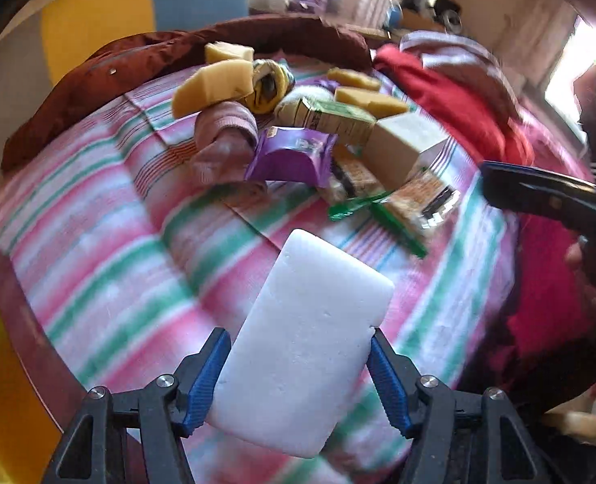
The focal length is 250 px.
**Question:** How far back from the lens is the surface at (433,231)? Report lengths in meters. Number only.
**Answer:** 0.205

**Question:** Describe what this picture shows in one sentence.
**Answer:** A gripper with blue-padded black fingers is around a white rounded block above a striped cloth, with a pile of packets, small boxes, yellowish blocks and rolled fabric further back.

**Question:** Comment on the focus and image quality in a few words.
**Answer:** Somewhat soft and slightly blurry.

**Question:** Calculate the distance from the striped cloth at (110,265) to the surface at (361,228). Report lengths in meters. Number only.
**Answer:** 0.206

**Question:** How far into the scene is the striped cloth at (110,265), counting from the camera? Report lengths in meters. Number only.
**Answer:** 0.154

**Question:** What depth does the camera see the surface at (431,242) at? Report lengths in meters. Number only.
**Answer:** 0.215

